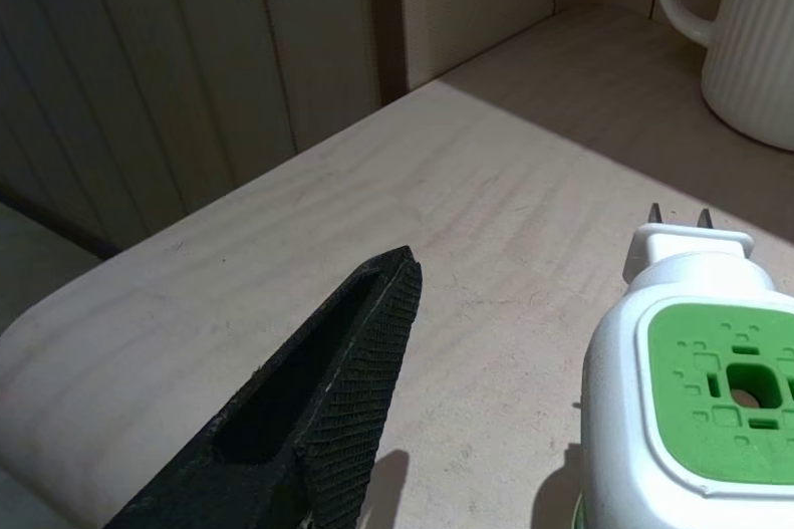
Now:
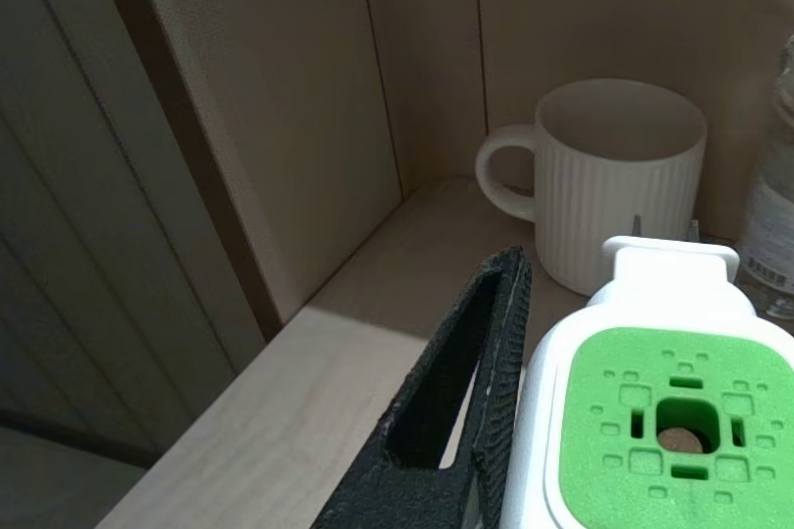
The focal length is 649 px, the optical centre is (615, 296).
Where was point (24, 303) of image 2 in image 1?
[127, 118]
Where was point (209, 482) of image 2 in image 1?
[303, 212]
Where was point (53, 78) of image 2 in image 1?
out of view
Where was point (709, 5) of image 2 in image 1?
out of view
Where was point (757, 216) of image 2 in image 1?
out of view
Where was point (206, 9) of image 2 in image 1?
out of view
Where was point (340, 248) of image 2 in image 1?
[484, 31]
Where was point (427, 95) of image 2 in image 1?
out of view
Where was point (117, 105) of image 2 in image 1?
out of view
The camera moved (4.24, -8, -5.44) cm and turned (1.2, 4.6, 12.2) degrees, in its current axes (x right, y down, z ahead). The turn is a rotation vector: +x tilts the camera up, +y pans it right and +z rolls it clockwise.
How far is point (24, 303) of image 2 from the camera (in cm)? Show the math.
Match in image 1: (127, 118)
Lens distortion: too large to triangulate
Estimated depth: about 84.0 cm
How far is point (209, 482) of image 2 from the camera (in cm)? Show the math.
Match in image 1: (303, 212)
Lens distortion: small
Corrected for the turn = (303, 212) rotated by (-1.2, -4.6, -12.2) degrees = (227, 299)
Shift in y = 299 - 482 = -183 px
Pixels from centre = 299 - 296 = 3 px
Depth = (focal length * move down - pixels from centre * move ahead) / shift = (649 * (-8) - 3 * (-5.44)) / (-183) = (-5192 - (-16.32)) / (-183) = -5175.68 / (-183) = 28.3 cm
